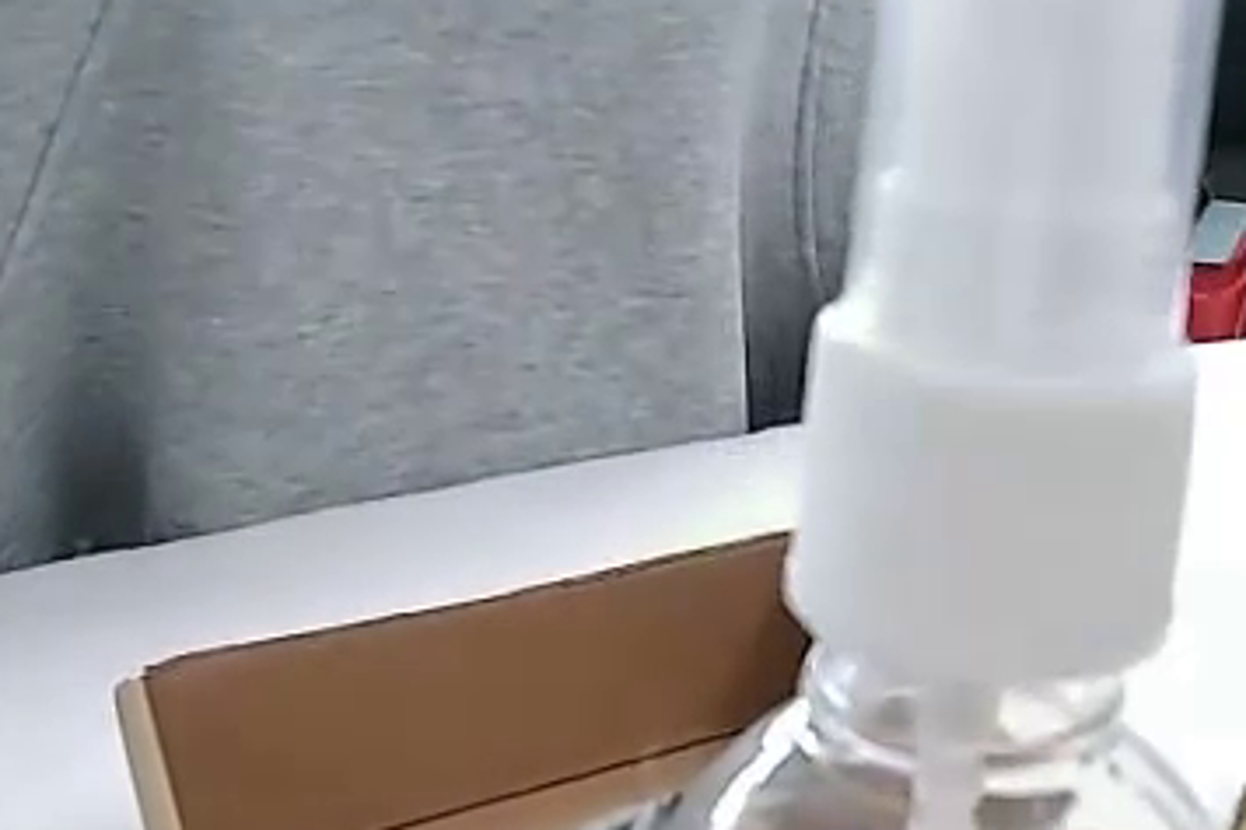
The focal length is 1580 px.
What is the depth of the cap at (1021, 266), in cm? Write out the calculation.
Real span ≈ 1.8 cm
Opposite edges: (854, 249), (1181, 284)
Span in pixels = √((1181 - 854)² + (284 - 249)²) = 329 px
Depth = focal length × real span / span in pixels = 1580 × 1.8 / 329 = 8.6 cm
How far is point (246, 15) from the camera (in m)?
0.43
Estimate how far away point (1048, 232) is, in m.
0.08
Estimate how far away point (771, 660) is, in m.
0.37
